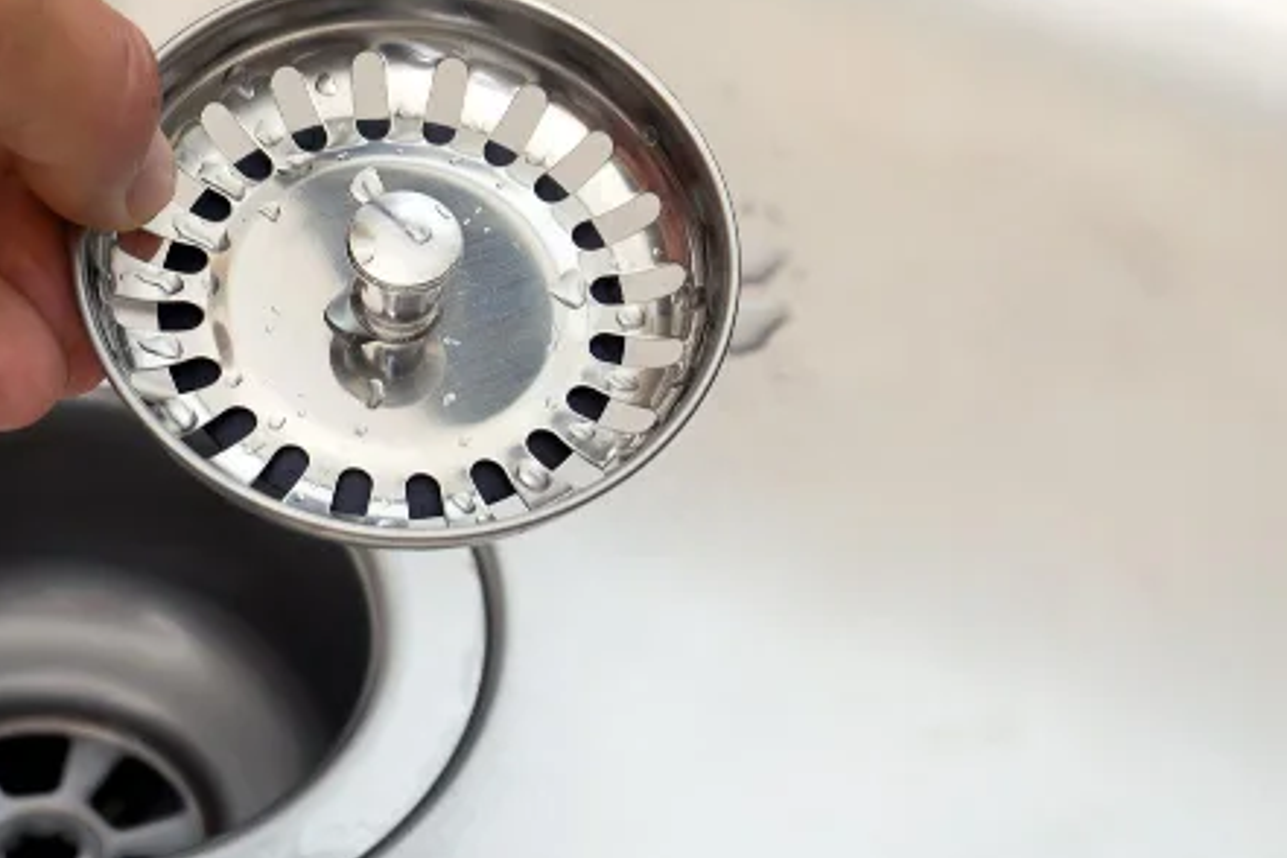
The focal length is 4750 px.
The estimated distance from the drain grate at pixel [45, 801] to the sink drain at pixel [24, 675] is 1.8cm.
